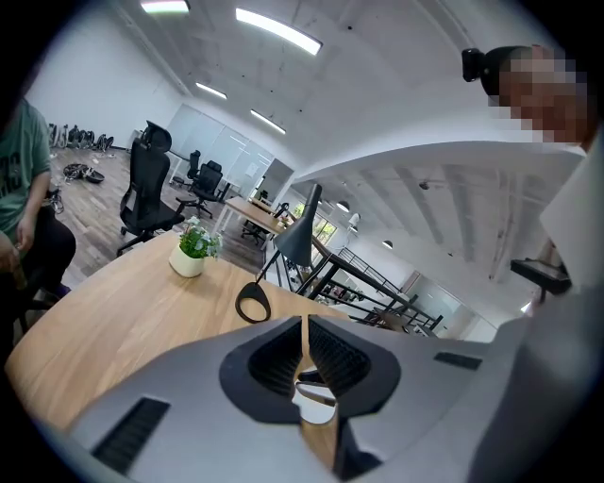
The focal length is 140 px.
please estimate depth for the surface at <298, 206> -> 5.75m, roughly.
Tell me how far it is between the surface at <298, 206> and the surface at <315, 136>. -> Estimated: 2.70m.
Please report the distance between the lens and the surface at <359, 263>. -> It's about 6.18m away.
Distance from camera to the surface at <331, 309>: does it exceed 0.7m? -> yes
